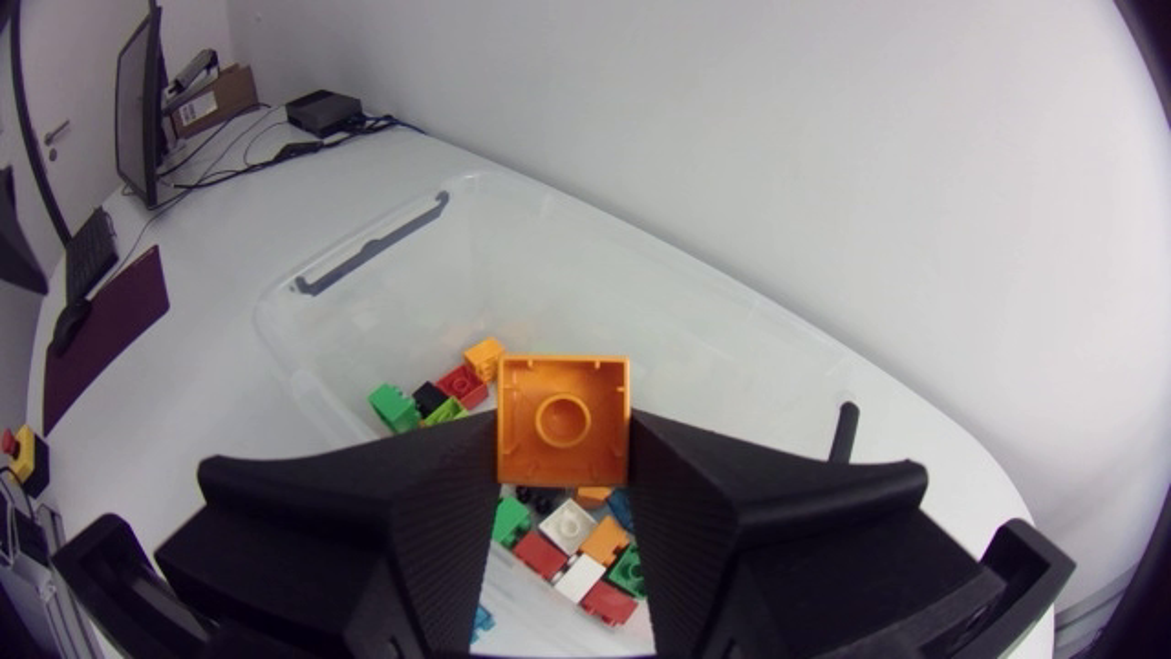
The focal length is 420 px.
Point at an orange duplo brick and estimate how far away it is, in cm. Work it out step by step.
Pixel: (562, 418)
Endpoints: (563, 356), (563, 486)
Span in pixels = 486 − 356 = 130 px
Real span ≈ 3.1 cm
Depth = focal length × real span / span in pixels = 420 × 3.1 / 130 = 10.0 cm
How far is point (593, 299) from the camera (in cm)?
27.1
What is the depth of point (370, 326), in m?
0.259
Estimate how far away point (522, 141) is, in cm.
61.9
